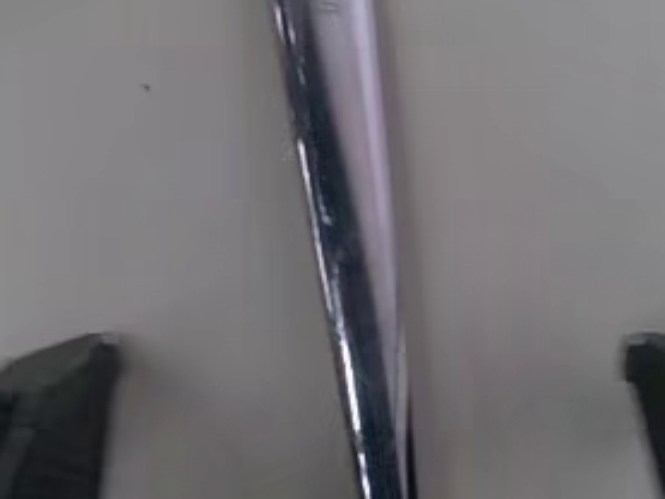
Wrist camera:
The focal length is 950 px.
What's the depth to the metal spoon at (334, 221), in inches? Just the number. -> 4.1
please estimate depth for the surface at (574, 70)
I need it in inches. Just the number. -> 4.3
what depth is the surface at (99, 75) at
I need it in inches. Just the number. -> 4.0
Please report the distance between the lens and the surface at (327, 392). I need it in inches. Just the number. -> 4.0
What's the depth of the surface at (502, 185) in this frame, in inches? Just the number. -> 4.1
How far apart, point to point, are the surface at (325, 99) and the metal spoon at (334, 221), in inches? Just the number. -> 0.5
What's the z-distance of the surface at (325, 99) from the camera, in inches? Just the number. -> 4.1
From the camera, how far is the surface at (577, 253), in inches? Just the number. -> 4.1
